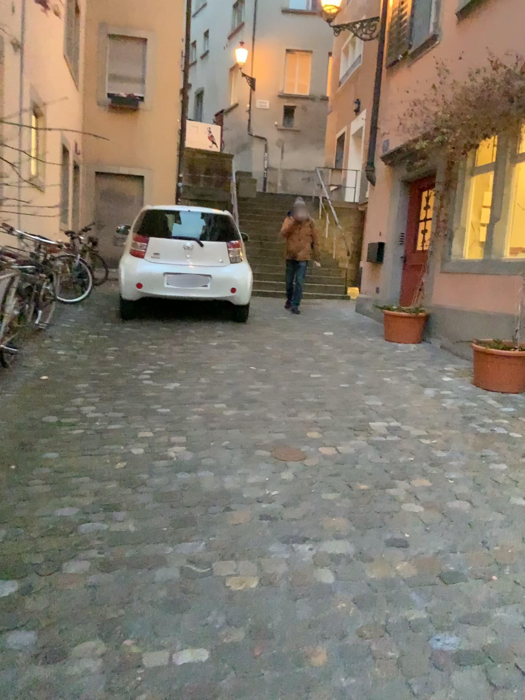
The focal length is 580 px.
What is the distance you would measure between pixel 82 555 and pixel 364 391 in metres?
2.83

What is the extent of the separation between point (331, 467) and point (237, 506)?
67 cm

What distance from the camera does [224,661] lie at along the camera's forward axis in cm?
169

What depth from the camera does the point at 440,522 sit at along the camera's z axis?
101 inches

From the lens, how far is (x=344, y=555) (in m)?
2.27

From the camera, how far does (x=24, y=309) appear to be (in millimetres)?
4688

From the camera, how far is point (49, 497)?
2.64 m

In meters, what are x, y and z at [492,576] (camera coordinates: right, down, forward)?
(0.86, 0.88, 2.17)

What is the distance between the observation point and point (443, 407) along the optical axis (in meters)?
4.27

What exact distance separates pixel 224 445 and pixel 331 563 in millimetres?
1263

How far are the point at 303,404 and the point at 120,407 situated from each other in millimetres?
1280

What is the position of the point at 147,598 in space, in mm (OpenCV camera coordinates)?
(-384, 866, 1962)

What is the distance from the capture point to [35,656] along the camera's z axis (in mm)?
1699

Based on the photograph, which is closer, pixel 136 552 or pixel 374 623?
pixel 374 623

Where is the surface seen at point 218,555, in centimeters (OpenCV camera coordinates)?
(-16, 82, 223)

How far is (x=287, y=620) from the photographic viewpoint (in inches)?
73.9

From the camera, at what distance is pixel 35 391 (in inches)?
163

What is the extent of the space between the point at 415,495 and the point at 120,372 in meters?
2.76

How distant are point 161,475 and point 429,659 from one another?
1565 mm
